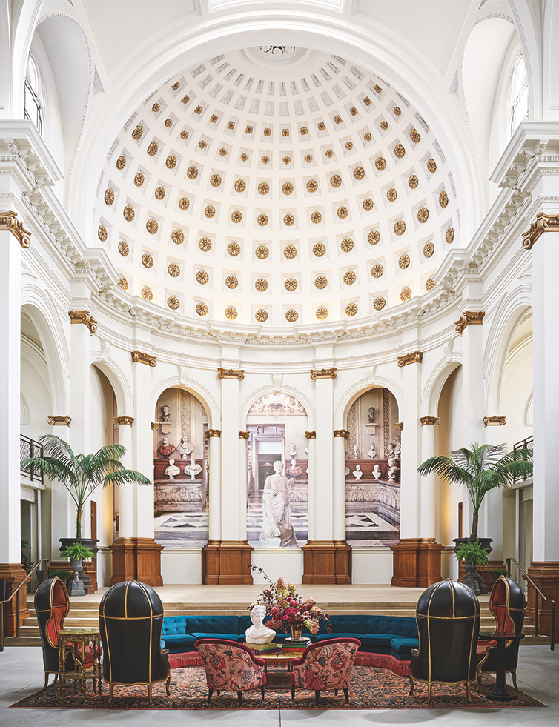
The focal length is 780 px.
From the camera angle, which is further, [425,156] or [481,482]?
[425,156]

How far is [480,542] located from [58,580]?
1069 cm

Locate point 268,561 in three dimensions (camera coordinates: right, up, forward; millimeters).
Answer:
(-357, -6574, 25953)

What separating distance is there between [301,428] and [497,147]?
38.1 ft

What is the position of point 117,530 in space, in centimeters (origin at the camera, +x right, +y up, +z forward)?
(-501, -518, 2416)

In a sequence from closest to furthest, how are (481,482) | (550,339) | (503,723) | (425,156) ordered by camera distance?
1. (503,723)
2. (550,339)
3. (481,482)
4. (425,156)

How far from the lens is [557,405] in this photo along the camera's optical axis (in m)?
14.9

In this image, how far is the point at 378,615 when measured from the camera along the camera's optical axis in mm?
15281

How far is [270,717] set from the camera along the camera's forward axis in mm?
9797

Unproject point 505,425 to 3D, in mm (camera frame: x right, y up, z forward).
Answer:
(6225, -1697, 21547)

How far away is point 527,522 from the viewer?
1989 centimetres

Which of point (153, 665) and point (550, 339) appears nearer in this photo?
point (153, 665)

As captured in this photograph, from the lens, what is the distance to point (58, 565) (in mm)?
19062

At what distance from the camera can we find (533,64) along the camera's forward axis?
16.0 m

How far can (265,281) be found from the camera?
28188 millimetres

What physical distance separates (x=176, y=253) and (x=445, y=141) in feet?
33.0

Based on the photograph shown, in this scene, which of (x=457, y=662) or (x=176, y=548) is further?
(x=176, y=548)

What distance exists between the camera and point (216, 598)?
18469 millimetres

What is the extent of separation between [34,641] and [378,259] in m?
17.0

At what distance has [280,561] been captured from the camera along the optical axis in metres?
26.0

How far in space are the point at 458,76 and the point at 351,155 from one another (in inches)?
259

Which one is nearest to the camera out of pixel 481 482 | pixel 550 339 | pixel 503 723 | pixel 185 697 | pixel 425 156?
pixel 503 723

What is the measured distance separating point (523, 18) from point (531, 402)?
1055 cm
